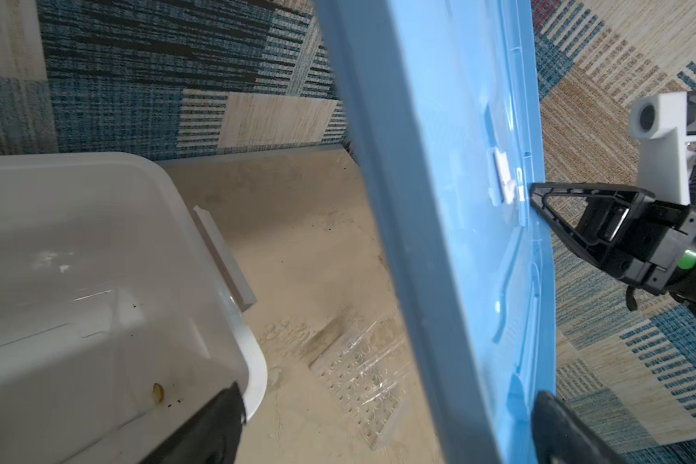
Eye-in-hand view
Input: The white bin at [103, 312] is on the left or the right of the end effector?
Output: left
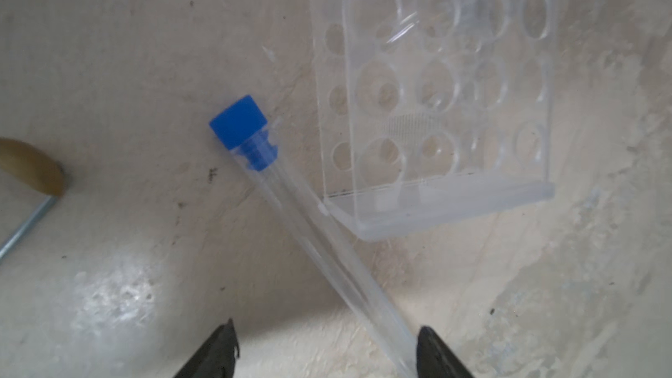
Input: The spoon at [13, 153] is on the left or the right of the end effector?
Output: left
